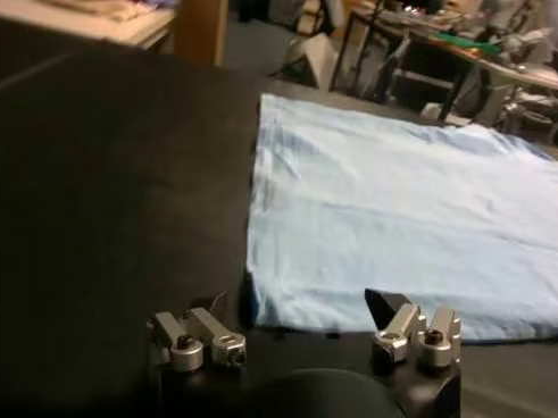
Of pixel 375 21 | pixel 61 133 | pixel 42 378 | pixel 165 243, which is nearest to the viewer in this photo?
pixel 42 378

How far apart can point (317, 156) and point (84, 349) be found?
310 millimetres

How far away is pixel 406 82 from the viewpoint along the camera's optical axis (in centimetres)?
389.7

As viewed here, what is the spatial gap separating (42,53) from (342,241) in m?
0.479

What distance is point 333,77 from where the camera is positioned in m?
3.387

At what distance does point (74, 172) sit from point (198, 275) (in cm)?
14.9

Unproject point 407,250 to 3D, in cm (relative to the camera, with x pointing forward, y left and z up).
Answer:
(32.4, -11.2, -3.6)

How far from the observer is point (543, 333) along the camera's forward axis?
27.6cm

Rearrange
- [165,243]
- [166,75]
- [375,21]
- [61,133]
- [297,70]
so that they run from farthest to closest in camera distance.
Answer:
[297,70], [375,21], [166,75], [61,133], [165,243]

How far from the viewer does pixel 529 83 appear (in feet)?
4.881

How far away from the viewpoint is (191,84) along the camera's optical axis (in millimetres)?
531

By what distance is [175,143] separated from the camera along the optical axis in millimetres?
385

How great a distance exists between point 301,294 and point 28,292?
0.528 ft

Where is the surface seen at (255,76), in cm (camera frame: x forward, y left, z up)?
(62.7, 4.0, 22.2)

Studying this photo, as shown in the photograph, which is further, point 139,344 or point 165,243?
point 165,243

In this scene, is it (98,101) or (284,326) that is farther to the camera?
(98,101)

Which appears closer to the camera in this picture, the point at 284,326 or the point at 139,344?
the point at 139,344

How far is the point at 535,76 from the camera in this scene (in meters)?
1.496

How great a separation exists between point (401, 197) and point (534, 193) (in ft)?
0.741

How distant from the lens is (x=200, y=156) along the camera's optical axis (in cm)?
37.7

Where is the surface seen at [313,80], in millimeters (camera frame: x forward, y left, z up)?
(3411, -313, 1178)

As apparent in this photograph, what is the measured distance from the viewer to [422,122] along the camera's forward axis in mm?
648

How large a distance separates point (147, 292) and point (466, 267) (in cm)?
26.2
